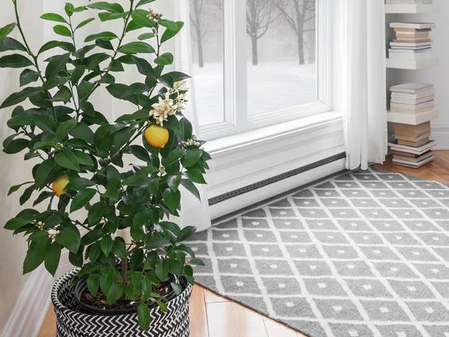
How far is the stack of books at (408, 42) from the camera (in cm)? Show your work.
Edges: (389, 43), (432, 43)
True size ≈ 25.2 cm
Size in the image = 432 - 389 = 43 px
Focal length ≈ 700 px
Depth = focal length * true size / size in the image = 700 * 25.2 / 43 = 410.2 cm
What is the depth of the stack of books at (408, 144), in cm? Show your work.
Edges: (411, 124), (411, 168)
True size ≈ 25.4 cm
Size in the image = 168 - 124 = 44 px
Depth = focal length * true size / size in the image = 700 * 25.4 / 44 = 404.1 cm
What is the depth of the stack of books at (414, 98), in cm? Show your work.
Edges: (389, 98), (434, 98)
True size ≈ 26.0 cm
Size in the image = 434 - 389 = 45 px
Depth = focal length * true size / size in the image = 700 * 26.0 / 45 = 404.4 cm
